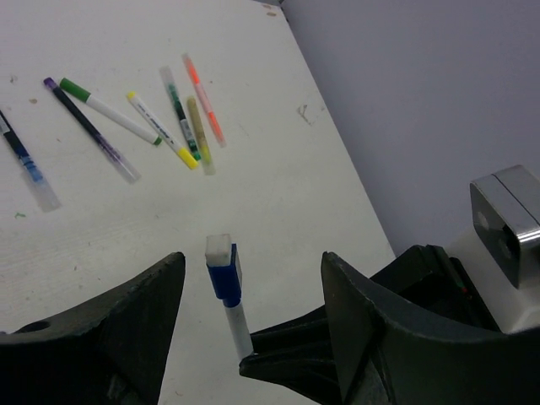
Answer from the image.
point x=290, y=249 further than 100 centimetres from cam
nope

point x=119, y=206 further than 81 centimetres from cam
nope

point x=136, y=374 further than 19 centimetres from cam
nope

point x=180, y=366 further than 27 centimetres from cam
yep

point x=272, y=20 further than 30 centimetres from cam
yep

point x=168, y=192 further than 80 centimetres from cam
nope

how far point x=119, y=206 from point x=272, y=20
About 52.8 centimetres.

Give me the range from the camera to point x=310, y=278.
51.9 centimetres, roughly.

